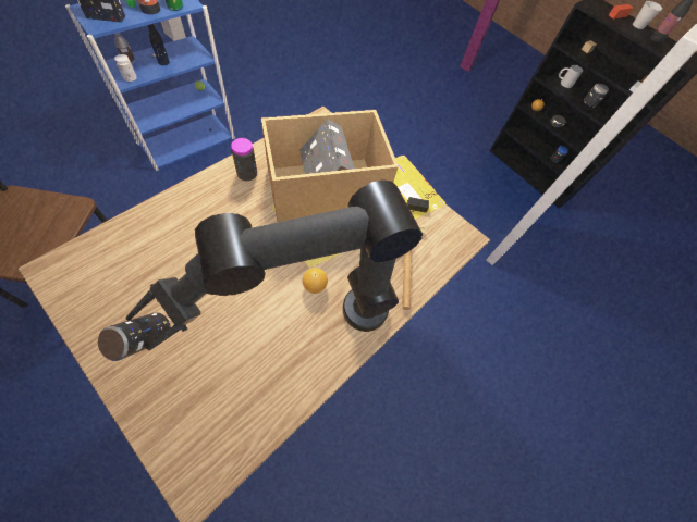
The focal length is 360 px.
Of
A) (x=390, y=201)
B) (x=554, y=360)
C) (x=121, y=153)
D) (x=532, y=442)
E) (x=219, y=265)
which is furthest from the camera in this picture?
(x=121, y=153)

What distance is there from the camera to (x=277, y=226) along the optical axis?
643 mm

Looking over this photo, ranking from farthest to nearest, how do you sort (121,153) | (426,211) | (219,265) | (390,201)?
(121,153) > (426,211) > (390,201) > (219,265)

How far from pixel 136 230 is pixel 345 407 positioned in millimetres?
1209

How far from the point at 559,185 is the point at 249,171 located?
134.6 centimetres

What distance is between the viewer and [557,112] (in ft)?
7.88

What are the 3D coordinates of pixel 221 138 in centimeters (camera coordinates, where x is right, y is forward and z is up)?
(-88.2, 252.0, 85.1)

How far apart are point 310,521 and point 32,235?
168.6 centimetres

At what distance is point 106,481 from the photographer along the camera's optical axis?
4.988 ft

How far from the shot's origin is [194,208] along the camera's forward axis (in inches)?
47.92

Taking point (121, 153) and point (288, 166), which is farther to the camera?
point (121, 153)

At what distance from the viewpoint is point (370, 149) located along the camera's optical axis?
1.31 m

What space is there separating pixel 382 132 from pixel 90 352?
105.4cm

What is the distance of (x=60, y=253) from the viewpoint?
1.09 m

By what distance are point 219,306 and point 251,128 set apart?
1.93 meters

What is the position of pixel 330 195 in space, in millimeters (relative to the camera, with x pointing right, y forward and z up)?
(-57, 1147, 208)

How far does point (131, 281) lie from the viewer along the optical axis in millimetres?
1069

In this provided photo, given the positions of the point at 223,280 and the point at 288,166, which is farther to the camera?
the point at 288,166

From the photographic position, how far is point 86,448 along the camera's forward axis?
5.149 ft

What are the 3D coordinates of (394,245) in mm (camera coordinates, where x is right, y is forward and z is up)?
(83, 650, 28)

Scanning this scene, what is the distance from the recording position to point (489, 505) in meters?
1.62

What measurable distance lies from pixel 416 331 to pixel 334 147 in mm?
1215

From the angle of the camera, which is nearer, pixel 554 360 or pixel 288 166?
pixel 288 166
